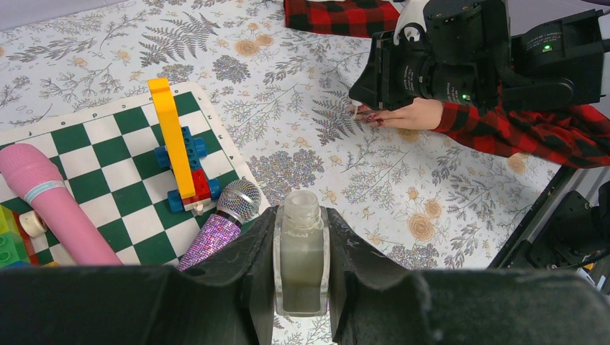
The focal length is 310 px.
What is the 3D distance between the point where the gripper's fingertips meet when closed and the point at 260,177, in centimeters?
29.1

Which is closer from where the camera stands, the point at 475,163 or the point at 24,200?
the point at 24,200

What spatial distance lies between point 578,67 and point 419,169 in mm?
259

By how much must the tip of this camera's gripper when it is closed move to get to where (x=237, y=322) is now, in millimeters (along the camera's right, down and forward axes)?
(-11, 10, -89)

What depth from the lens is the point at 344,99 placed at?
0.536m

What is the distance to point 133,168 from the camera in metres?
0.394

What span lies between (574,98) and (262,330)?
351 millimetres

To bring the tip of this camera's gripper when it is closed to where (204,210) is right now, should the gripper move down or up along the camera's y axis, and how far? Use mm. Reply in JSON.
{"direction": "down", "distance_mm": 24}

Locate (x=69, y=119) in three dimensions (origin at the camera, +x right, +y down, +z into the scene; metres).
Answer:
(-0.313, -0.074, 0.404)

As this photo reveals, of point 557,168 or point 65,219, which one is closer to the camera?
point 65,219

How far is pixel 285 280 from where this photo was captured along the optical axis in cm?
11.5

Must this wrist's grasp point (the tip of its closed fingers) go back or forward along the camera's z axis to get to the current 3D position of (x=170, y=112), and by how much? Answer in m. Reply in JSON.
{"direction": "forward", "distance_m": 0.108}

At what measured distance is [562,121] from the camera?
0.580m

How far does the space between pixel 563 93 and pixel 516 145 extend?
0.320 metres

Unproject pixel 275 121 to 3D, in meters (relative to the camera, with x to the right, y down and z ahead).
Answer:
(-0.048, -0.085, 0.482)

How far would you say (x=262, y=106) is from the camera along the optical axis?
488 millimetres

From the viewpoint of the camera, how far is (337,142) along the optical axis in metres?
0.491

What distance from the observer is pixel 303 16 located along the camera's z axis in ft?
1.913

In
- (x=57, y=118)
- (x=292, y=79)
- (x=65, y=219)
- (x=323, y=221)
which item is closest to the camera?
(x=323, y=221)

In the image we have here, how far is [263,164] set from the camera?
1.456 ft

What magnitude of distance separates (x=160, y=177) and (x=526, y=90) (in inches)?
16.54

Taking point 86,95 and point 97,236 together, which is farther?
point 86,95

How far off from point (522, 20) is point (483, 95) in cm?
48.9

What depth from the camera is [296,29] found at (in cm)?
58.6

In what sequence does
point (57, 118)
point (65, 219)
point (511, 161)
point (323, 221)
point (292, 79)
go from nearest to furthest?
point (323, 221) → point (65, 219) → point (57, 118) → point (292, 79) → point (511, 161)

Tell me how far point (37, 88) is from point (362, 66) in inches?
19.94

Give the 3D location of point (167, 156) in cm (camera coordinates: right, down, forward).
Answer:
(-17.6, -2.5, 39.0)
